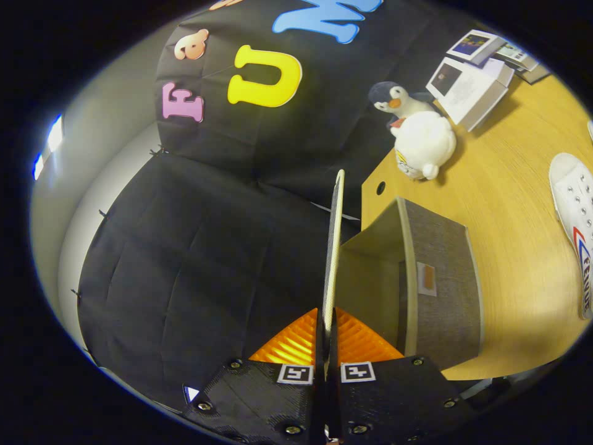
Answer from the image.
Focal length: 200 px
range to the plush penguin at <419, 133> ... 34.1cm
distance between pixel <432, 272> and pixel <186, 177> ... 122.4cm
the grey fabric storage box at <440, 278> → pixel <283, 235> length ... 87.4cm
pixel <167, 167> distance from pixel <306, 106> ... 92.2cm
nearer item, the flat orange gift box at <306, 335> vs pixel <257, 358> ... flat orange gift box not found
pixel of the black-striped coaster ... not in this picture
